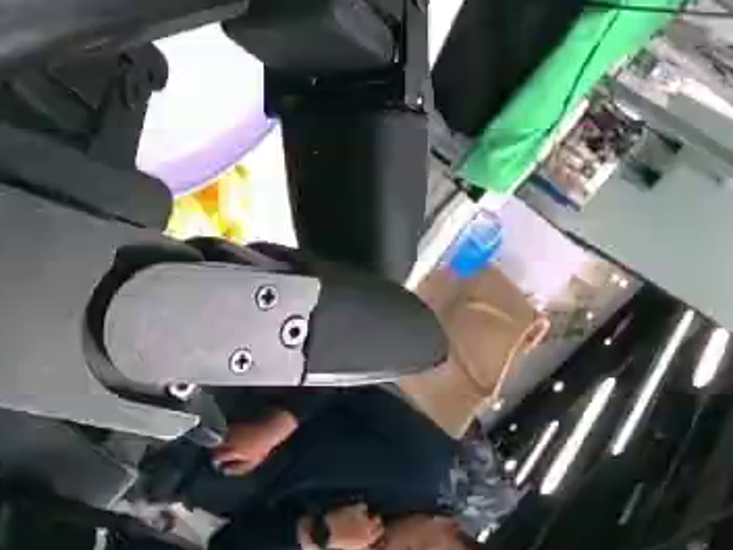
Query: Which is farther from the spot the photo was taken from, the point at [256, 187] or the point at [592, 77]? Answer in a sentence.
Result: Of the point at [256, 187] and the point at [592, 77], the one sitting further away is the point at [592, 77].
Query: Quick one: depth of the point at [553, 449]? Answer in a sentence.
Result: Relative to the camera, the point at [553, 449] sits at a depth of 539 cm.
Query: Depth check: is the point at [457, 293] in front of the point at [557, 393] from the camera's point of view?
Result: Yep
